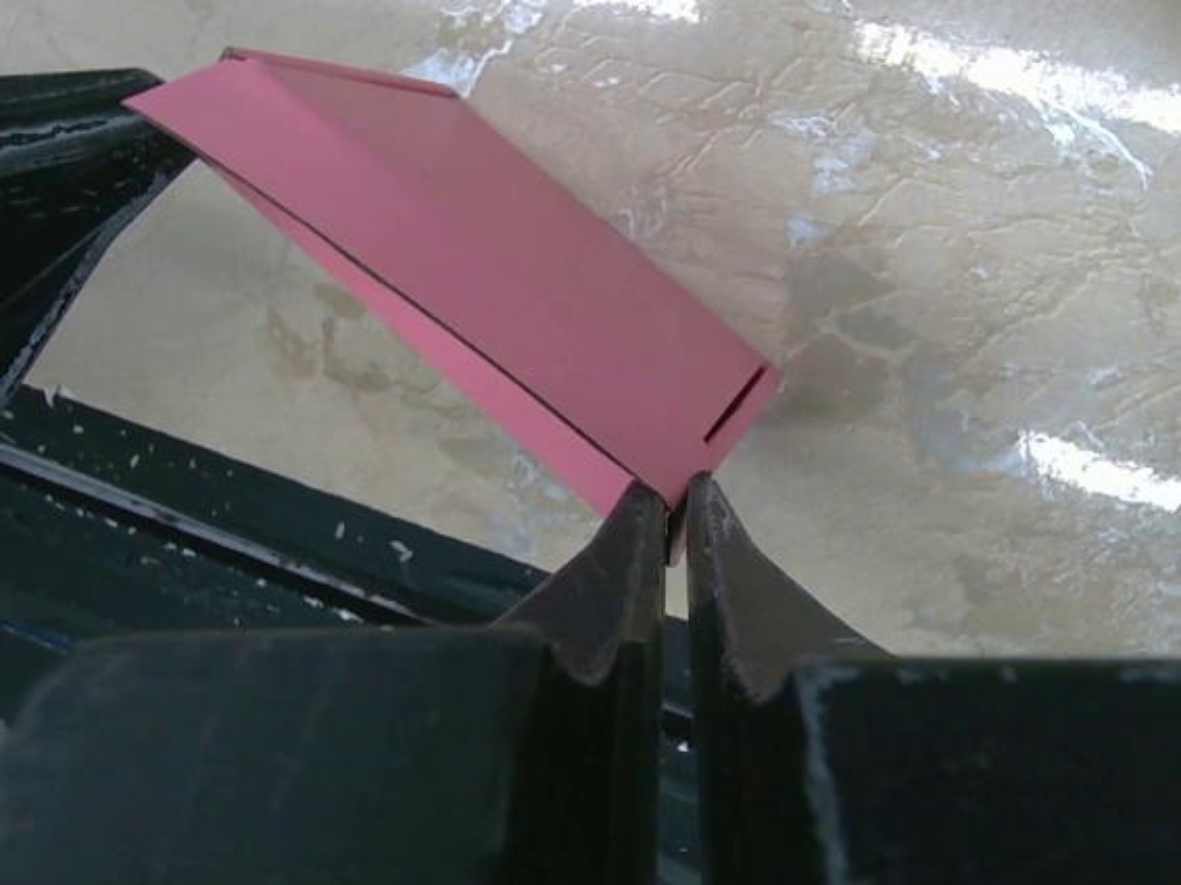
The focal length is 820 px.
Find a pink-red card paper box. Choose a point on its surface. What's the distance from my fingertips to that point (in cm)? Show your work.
Where the fingertips would meet: at (676, 495), depth ≈ 14.9 cm
Pink-red card paper box: at (576, 343), depth ≈ 16.7 cm
Forward = object depth − fingertip depth = 16.7 − 14.9 = 1.8 cm
Right of the fingertips ≈ -2.0 cm
Down from the fingertips ≈ -2.9 cm
Straight-line distance = √(forward² + right² + down²) = √(1.8² + (-2.0)² + (-2.9)²) = 4.0 cm
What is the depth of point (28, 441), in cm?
31.6
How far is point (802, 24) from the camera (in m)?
0.208
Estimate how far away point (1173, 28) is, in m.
0.188
